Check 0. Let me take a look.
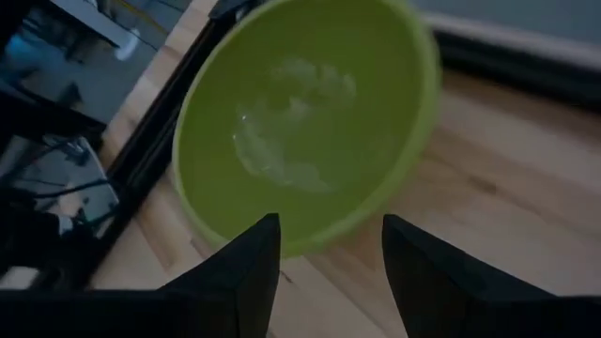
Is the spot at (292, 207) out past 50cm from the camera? Nope
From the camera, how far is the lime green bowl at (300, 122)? 26.0cm
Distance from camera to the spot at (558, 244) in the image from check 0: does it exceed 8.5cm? Yep
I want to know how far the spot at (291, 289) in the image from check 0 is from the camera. 23.2cm
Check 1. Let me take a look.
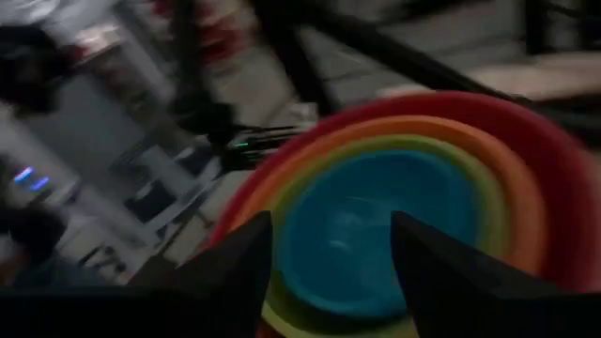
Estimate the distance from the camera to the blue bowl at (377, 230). 22.0cm
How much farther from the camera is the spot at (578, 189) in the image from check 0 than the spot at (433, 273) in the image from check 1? 8.7cm
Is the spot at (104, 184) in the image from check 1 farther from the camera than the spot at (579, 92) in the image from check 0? Yep
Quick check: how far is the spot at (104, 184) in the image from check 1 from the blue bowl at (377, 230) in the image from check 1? 127.0cm
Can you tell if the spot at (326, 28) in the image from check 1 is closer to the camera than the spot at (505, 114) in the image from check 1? Nope
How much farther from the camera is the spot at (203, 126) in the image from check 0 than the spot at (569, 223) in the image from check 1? 11.4cm
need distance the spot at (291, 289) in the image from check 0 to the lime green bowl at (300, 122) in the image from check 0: 13.5cm
